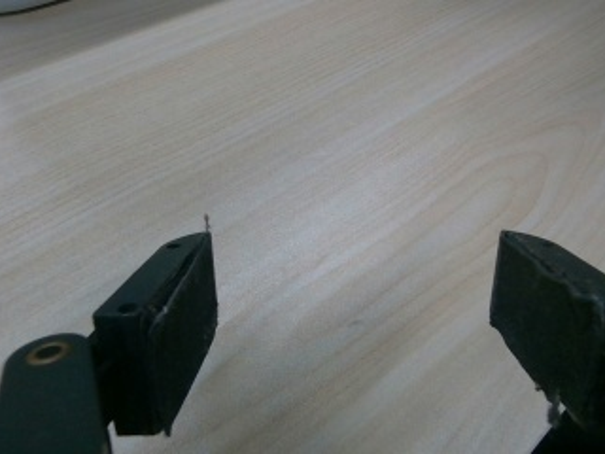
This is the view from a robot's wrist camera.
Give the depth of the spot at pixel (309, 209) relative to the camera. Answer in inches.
Roughly 5.7 in.
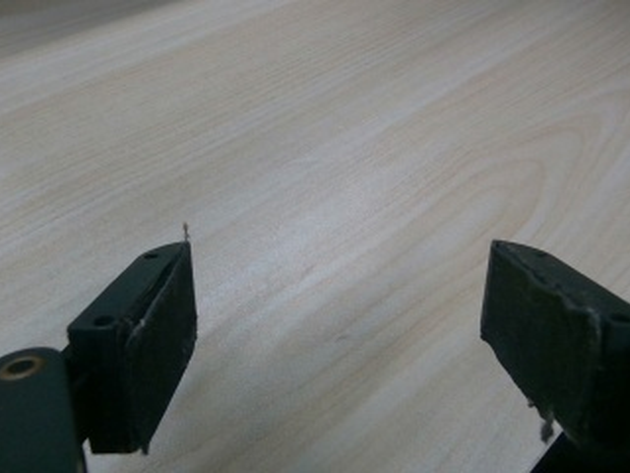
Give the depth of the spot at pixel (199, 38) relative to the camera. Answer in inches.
Roughly 7.0 in.
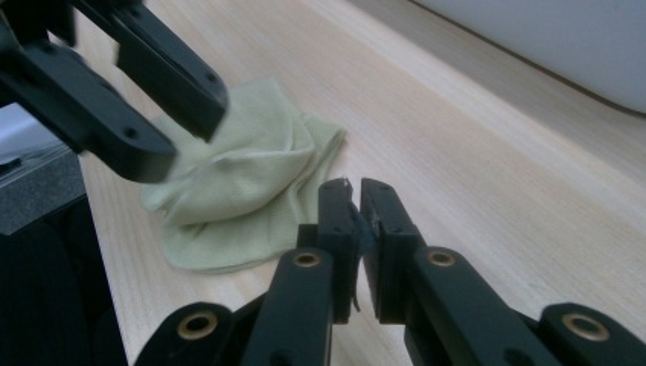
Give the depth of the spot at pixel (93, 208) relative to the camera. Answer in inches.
Roughly 6.9 in.
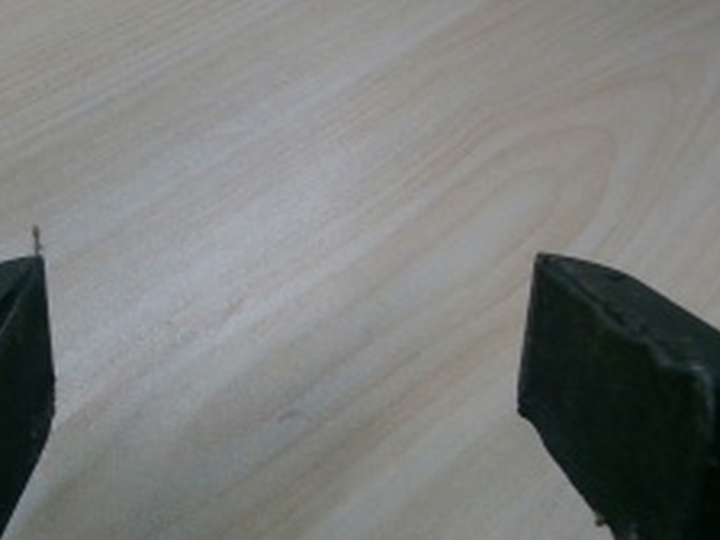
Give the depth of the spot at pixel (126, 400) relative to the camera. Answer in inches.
Roughly 4.8 in.
